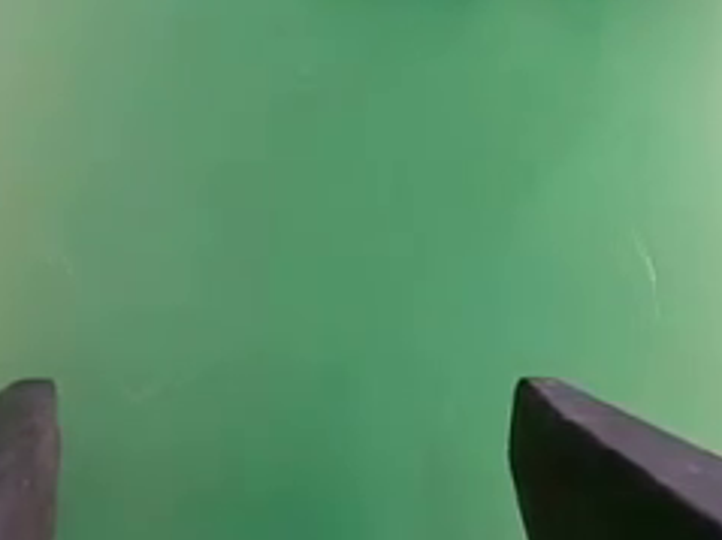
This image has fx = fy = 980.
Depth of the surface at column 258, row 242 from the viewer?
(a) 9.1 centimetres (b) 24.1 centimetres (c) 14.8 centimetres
c
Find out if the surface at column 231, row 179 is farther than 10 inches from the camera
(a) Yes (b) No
b
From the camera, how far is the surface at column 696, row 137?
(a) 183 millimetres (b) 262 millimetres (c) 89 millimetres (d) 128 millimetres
a
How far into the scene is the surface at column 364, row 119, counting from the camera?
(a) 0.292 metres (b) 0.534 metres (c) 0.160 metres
c
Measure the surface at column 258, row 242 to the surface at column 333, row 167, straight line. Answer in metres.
0.018 metres
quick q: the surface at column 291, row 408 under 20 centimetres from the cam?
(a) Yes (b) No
a
